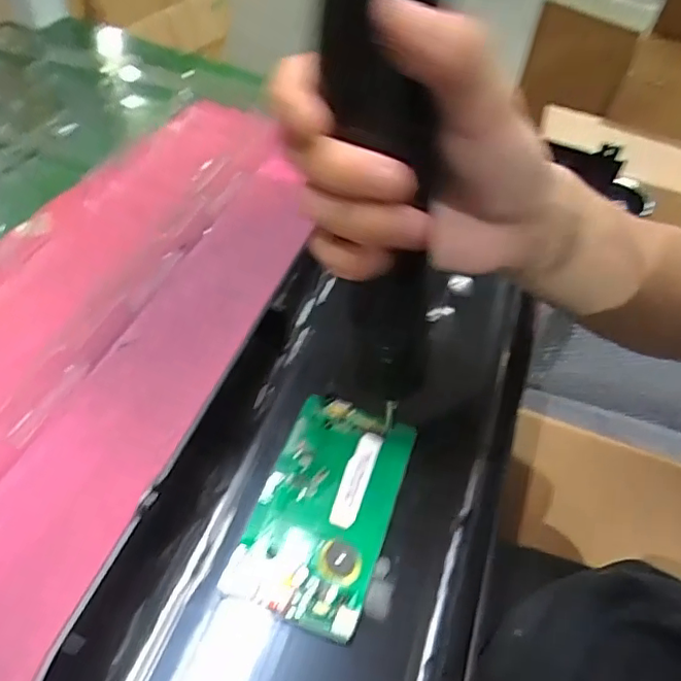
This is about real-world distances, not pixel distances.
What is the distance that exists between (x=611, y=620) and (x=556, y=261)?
304 millimetres

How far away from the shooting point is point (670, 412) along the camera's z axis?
0.910m

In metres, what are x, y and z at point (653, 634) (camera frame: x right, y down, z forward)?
(0.217, 0.203, 0.408)

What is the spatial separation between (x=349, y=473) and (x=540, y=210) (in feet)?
0.494

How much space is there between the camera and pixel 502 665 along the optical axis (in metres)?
0.416

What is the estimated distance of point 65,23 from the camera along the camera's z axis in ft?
2.081

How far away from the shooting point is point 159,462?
0.981 feet

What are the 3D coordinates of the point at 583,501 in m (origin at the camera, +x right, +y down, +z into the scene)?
(0.249, 0.165, 0.605)

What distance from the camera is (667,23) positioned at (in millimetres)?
1143

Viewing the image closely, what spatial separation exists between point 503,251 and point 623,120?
3.554 ft

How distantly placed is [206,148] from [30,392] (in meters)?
0.287

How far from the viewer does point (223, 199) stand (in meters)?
0.415

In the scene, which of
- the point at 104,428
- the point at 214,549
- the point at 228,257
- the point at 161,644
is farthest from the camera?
the point at 228,257

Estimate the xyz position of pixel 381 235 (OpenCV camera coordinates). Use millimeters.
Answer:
(15, -38, 211)

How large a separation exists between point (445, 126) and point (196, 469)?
0.191 metres

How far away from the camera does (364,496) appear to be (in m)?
0.286

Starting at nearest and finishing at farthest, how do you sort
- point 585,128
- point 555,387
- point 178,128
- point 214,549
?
point 214,549
point 178,128
point 555,387
point 585,128

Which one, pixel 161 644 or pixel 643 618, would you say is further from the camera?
pixel 643 618

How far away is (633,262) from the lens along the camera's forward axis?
0.293 m

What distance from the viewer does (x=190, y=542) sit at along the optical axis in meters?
0.268

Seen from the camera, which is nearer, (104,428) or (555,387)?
(104,428)

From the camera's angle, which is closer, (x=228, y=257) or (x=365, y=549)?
(x=365, y=549)

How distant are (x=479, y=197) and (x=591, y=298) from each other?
0.109 m
